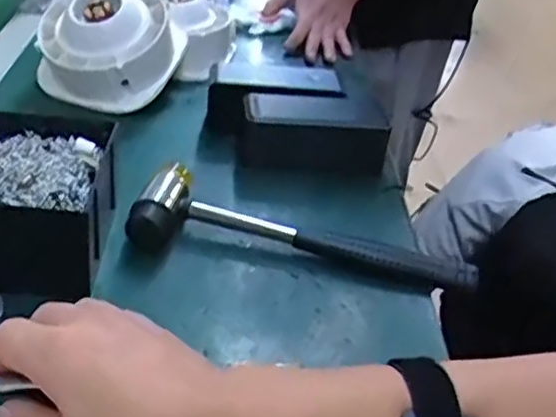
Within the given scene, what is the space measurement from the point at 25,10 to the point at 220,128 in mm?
395

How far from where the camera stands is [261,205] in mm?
578

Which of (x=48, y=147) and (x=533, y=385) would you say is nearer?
(x=533, y=385)

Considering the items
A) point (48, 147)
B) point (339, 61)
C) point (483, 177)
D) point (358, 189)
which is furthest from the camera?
point (483, 177)

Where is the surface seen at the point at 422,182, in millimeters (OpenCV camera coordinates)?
(385, -70, 1858)

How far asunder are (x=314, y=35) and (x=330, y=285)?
0.470m

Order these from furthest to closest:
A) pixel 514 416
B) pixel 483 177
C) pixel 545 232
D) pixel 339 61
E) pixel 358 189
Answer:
pixel 483 177, pixel 339 61, pixel 545 232, pixel 358 189, pixel 514 416

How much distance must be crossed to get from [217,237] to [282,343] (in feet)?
0.358

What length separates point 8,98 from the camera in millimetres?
685

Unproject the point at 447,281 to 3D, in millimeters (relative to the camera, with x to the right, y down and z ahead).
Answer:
(124, 54, 513)

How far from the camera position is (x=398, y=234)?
0.554 m

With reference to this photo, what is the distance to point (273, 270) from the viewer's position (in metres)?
0.512

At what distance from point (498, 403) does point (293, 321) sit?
17.2cm

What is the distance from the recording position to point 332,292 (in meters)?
0.497

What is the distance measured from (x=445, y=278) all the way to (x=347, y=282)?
0.235 feet

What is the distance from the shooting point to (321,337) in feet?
1.511

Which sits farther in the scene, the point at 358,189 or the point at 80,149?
the point at 358,189

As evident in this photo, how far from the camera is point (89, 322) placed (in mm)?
337

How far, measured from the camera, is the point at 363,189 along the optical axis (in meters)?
0.602

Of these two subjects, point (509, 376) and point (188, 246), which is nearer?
point (509, 376)

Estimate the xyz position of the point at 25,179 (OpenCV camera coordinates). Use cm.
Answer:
(-16.7, -1.9, 44.7)

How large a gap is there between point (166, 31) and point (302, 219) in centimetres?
26.0

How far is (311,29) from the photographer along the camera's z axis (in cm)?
89.1
